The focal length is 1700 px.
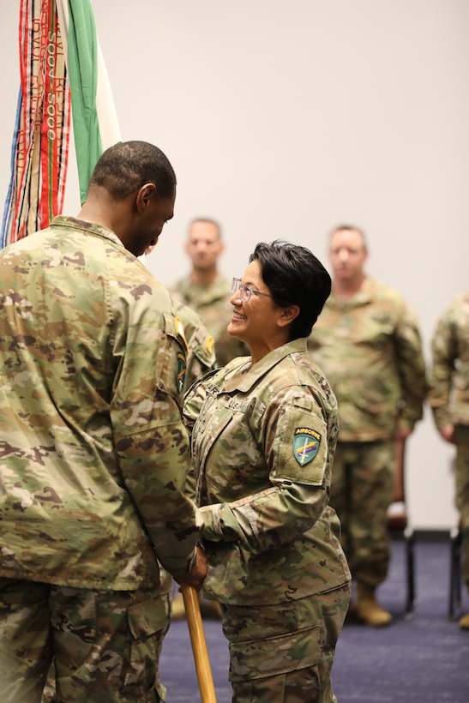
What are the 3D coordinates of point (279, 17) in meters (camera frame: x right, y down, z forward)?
(0.29, -2.14, 10.88)

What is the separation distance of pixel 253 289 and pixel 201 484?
1.58 feet

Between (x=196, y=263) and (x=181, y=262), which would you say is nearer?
(x=196, y=263)

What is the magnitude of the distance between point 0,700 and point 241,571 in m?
0.77

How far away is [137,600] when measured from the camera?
11.1 feet

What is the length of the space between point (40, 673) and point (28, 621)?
14 centimetres

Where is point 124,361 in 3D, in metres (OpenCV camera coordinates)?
(-0.21, 0.02, 3.28)

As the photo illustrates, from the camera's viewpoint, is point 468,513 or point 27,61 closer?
point 27,61

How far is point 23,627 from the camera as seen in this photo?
3314mm

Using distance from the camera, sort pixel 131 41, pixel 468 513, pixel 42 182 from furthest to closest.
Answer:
1. pixel 131 41
2. pixel 468 513
3. pixel 42 182

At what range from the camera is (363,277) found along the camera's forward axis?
842 cm

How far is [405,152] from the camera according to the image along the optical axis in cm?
1122

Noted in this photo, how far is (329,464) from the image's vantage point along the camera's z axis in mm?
3977

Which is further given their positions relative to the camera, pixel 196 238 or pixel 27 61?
pixel 196 238

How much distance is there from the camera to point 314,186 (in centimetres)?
1133

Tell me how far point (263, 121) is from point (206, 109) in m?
0.48

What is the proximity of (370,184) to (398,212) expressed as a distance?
0.26 m

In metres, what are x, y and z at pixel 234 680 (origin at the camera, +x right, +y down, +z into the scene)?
(0.00, 0.76, 3.92)

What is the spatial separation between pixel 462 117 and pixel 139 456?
8.27 meters

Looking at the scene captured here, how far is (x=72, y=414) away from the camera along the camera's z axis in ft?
10.8

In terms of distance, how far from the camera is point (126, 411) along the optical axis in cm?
325

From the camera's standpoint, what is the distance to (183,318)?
17.4 feet

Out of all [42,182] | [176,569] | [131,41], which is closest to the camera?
[176,569]
